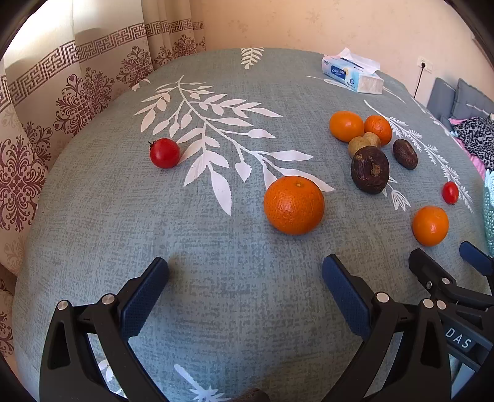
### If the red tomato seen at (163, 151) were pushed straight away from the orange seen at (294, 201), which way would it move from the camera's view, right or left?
left

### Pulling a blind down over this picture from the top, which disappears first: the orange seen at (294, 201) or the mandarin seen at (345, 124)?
the mandarin

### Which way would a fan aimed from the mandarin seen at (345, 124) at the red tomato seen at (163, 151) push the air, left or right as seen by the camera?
left

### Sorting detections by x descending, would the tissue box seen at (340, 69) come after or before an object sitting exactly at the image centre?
before

